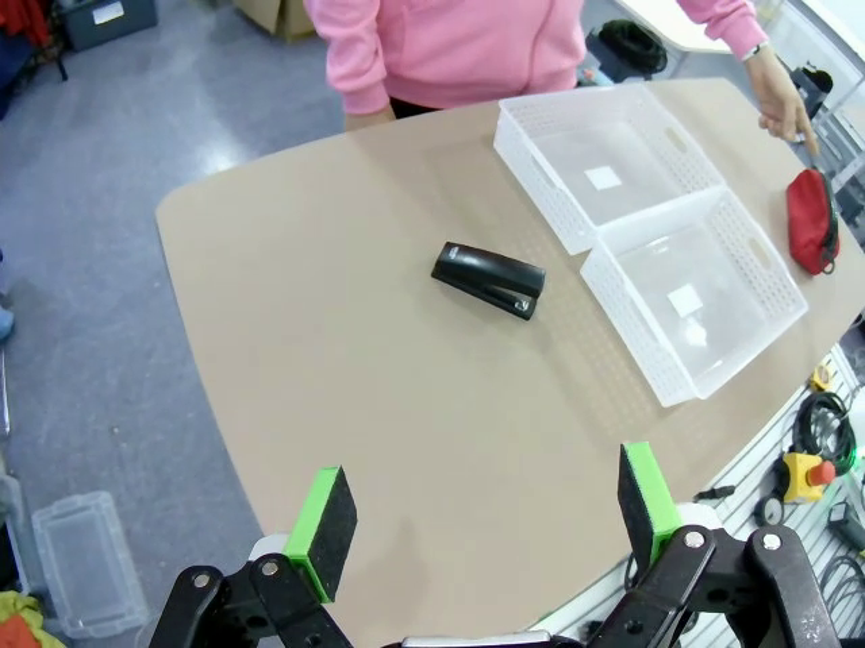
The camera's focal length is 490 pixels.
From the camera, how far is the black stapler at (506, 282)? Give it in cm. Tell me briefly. The depth of the black stapler at (506, 282) is 49.6 cm.
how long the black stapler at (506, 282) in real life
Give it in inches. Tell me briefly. At full length, the black stapler at (506, 282) measures close to 4.3 in.
